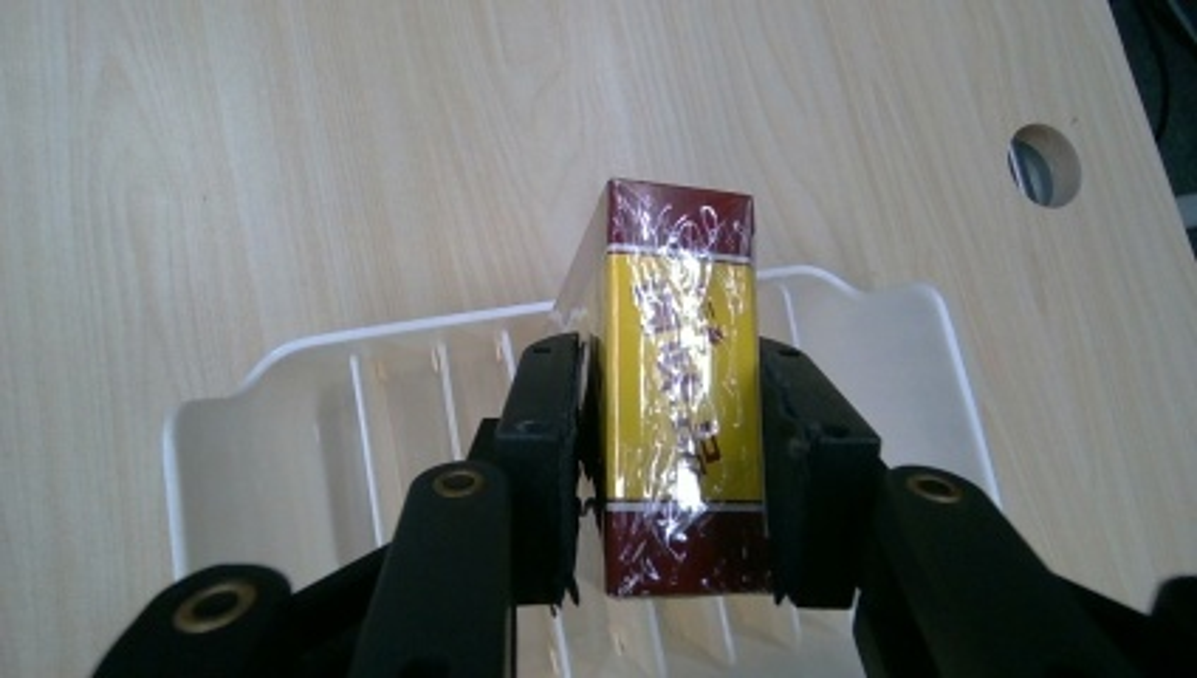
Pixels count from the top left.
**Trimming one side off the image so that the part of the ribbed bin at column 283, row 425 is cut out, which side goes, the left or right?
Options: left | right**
left

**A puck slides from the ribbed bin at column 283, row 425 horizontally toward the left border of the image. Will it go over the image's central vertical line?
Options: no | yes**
no

